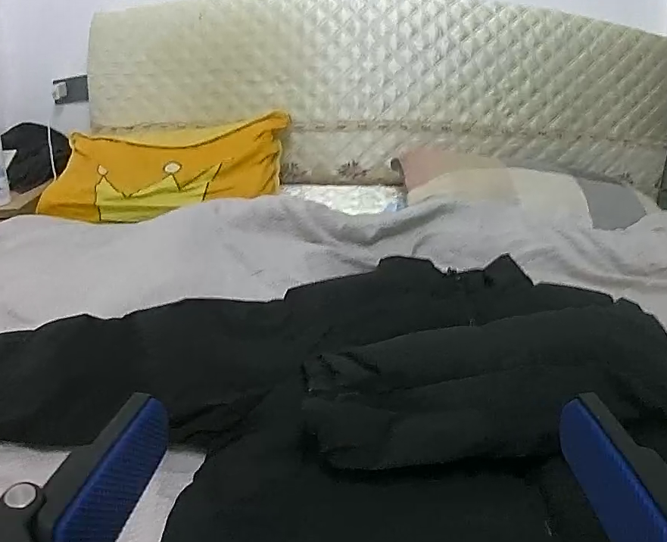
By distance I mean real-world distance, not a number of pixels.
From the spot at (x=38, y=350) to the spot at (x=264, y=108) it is 33.4 inches.
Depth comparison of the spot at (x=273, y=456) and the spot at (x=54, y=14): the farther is the spot at (x=54, y=14).
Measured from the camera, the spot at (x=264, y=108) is 43.6 inches away.
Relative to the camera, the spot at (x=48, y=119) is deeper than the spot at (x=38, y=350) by 31.8 inches.
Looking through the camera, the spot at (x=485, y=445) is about 13.1 inches away.
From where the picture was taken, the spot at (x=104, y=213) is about 35.7 inches away.
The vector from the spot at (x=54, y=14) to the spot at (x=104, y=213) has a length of 29.9 inches.
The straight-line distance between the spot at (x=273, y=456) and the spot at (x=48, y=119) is 54.5 inches.
